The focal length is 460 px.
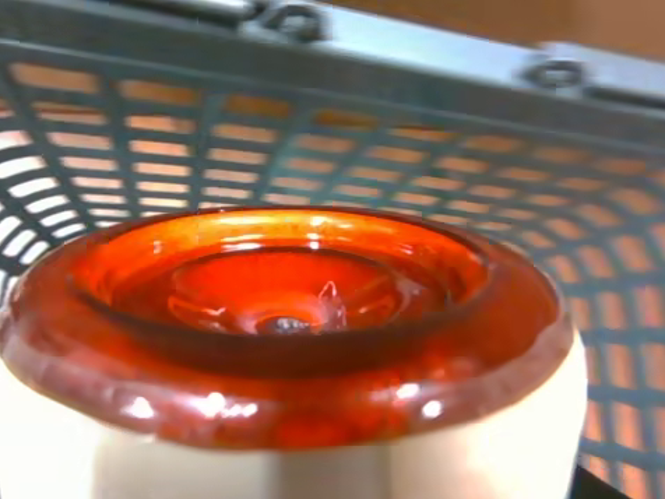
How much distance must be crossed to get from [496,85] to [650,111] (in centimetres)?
6.7

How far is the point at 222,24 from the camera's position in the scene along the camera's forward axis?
0.135 meters

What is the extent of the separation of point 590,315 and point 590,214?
7.0cm

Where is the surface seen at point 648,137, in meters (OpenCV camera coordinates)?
(0.133, -0.047, 0.203)

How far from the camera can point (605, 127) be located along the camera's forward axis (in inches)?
7.62

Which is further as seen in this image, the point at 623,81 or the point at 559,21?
the point at 559,21

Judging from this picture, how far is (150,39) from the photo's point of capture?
0.137m

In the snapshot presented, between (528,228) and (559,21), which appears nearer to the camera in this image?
(528,228)

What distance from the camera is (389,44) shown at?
0.496 feet

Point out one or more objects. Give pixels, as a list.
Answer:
- grey mesh basket (401,125)

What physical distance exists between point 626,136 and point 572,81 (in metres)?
0.049

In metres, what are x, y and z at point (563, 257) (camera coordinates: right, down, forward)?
(0.151, 0.006, 0.313)

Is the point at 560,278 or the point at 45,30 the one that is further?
the point at 560,278

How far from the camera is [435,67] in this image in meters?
0.157

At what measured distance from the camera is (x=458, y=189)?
249 mm

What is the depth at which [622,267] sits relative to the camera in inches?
11.38

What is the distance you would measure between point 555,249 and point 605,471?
138 millimetres

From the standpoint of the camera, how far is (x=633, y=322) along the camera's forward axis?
287 millimetres
